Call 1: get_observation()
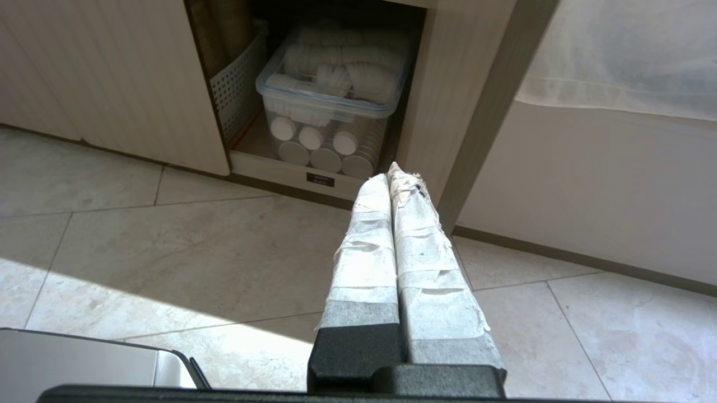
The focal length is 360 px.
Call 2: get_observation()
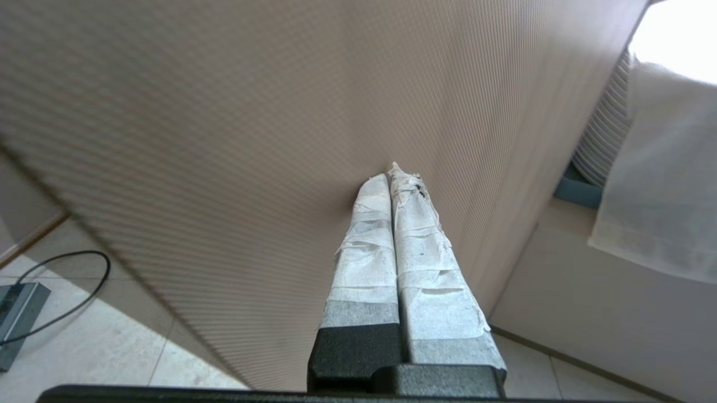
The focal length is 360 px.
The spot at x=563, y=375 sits 31.7 inches from the camera.
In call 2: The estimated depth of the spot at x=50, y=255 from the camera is 43.2 inches.
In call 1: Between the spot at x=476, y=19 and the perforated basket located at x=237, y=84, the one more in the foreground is the spot at x=476, y=19.
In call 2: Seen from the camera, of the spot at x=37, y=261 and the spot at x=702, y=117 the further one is the spot at x=37, y=261.
